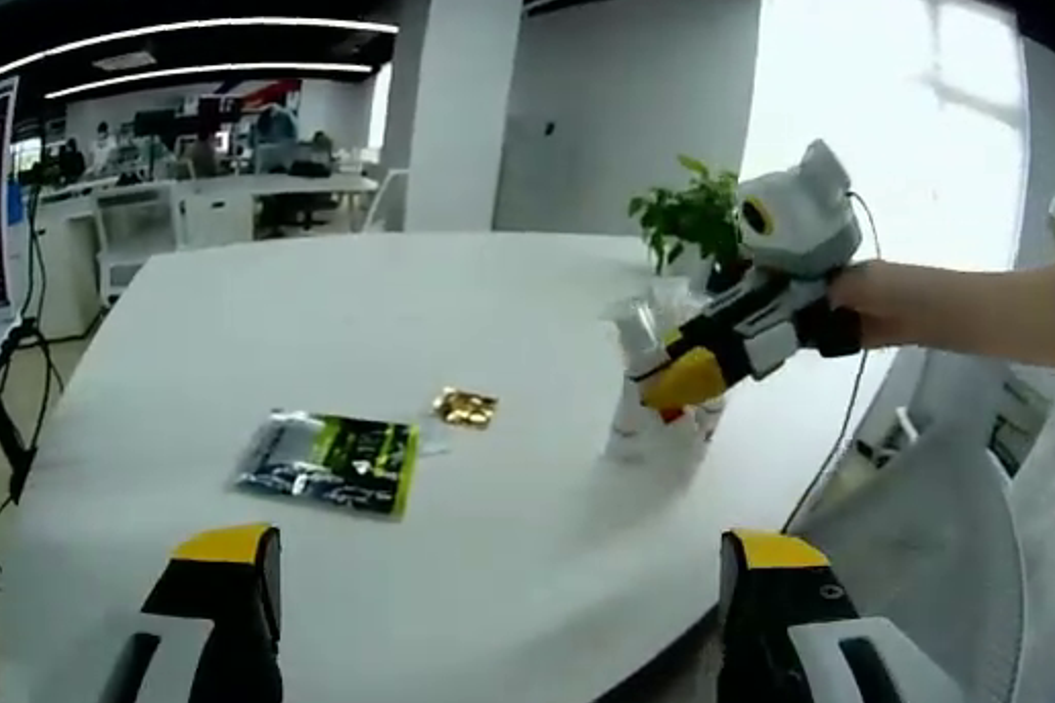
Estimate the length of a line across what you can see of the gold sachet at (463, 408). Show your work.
Real span: about 6.8 cm
Edges: (433, 402), (493, 414)
Span in the image = sqrt((493 - 433)^2 + (414 - 402)^2) = 61 px
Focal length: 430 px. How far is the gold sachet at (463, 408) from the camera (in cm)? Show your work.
Depth = focal length * real span / span in the image = 430 * 6.8 / 61 = 47.9 cm
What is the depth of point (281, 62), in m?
4.261
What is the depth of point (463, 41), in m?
2.489
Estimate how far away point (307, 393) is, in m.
0.451
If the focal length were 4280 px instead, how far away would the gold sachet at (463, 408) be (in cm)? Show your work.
Depth = focal length * real span / span in the image = 4280 * 6.8 / 61 = 477.1 cm
